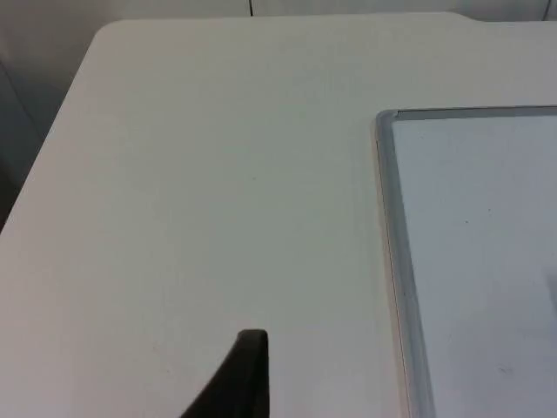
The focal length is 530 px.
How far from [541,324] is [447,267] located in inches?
3.18

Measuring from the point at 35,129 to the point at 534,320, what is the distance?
78.2cm

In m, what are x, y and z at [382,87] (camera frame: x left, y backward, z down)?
(-0.116, -0.620, -0.152)

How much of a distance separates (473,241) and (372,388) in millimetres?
165

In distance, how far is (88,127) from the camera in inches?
23.13

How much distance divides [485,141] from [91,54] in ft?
1.600

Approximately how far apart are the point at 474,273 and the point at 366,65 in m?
0.313

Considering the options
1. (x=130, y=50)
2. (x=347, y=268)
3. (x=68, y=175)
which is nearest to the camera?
(x=347, y=268)

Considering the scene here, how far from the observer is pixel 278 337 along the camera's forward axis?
415mm

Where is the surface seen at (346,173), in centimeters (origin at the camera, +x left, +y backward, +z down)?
(-6.4, -53.0, -4.5)

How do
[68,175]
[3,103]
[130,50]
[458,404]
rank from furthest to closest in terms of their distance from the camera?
1. [3,103]
2. [130,50]
3. [68,175]
4. [458,404]

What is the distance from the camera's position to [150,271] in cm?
45.9

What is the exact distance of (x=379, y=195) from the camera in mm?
509

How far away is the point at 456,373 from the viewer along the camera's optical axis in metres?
0.390

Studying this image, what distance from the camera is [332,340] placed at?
412mm

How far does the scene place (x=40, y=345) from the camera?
41.7 cm

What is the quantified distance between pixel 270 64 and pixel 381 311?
0.361m

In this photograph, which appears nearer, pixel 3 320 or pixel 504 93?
pixel 3 320

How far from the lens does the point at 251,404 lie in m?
0.086

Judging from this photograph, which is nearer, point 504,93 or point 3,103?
point 504,93

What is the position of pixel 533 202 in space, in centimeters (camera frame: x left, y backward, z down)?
(-23.0, -49.3, -1.5)

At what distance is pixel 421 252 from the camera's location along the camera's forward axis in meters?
0.462
